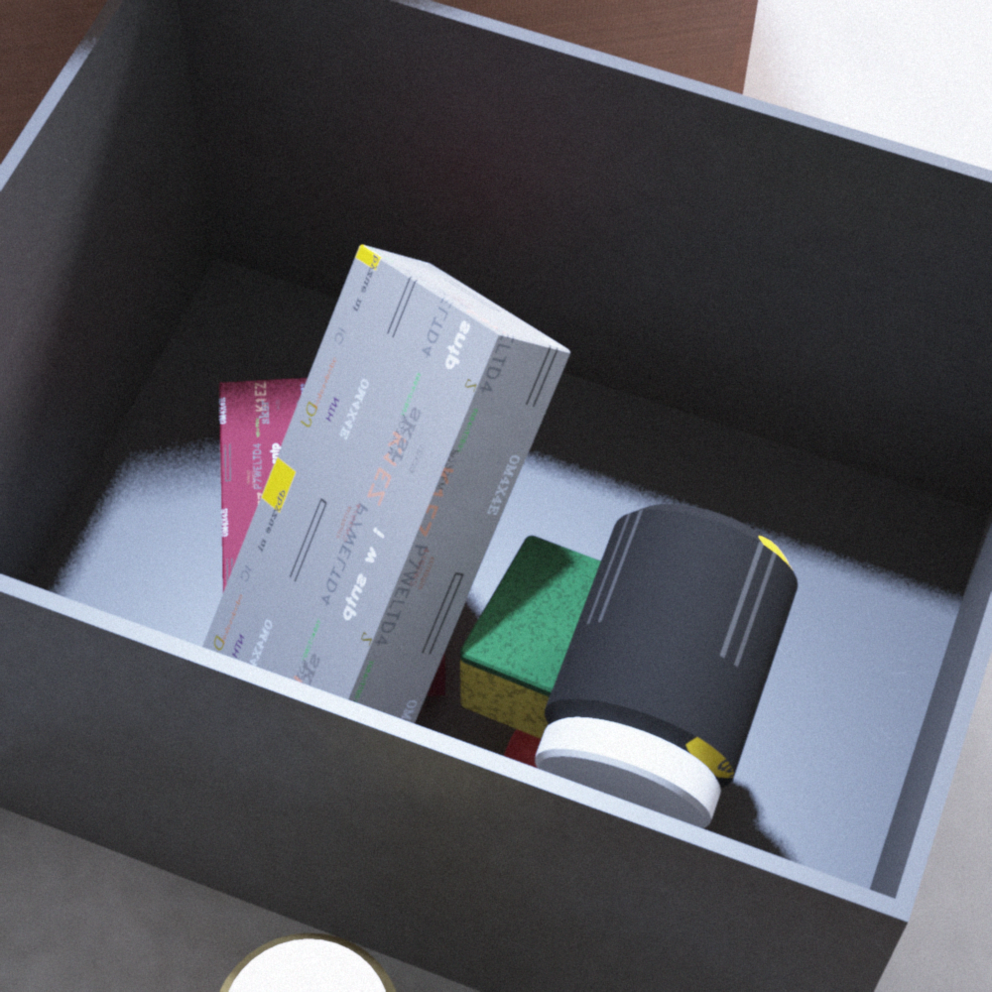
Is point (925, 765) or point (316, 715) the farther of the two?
point (925, 765)

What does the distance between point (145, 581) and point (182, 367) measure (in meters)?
0.116

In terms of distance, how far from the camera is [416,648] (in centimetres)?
84.9

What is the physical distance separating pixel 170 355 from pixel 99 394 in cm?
6.7

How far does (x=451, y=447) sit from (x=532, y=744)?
0.479 ft

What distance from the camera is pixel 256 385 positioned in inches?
39.75

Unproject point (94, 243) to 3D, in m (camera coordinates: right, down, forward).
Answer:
(-0.168, -0.106, 0.939)

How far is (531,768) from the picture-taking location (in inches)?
28.27

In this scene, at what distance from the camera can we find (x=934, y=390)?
963 millimetres

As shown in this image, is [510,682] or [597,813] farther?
[510,682]

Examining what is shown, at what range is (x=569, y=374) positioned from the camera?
1059mm

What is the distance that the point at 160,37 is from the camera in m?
0.934

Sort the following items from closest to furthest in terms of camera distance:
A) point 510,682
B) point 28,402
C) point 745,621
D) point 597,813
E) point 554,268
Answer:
point 597,813 < point 745,621 < point 510,682 < point 28,402 < point 554,268

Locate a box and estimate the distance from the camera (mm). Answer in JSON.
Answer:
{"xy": [387, 486], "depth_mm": 840}

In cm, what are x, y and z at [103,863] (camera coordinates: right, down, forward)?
(-16.3, 15.3, 93.2)

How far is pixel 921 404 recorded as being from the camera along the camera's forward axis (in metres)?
0.975

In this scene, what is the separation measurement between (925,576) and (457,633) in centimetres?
21.2

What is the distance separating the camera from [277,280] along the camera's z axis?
108.4 cm
